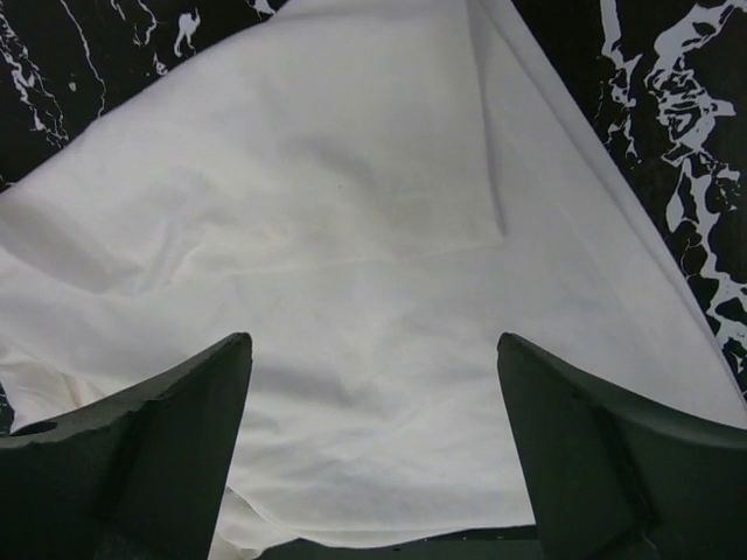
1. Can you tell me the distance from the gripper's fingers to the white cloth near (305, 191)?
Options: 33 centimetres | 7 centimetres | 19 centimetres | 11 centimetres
11 centimetres
